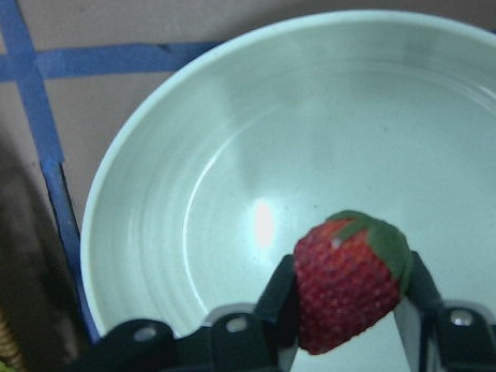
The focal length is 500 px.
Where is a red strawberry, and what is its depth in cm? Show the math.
Location: (347, 280)
Opposite edges: (349, 210), (357, 335)
Apparent size = √((357 − 349)² + (335 − 210)²) = 125 px
Actual size ≈ 3.4 cm
Distance from the camera = focal length × actual size / apparent size = 500 × 3.4 / 125 = 13.6 cm
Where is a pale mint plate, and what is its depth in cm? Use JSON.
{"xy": [176, 118], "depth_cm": 16.5}
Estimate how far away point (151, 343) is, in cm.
10.2
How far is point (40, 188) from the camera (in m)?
0.195
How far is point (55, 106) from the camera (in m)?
0.182
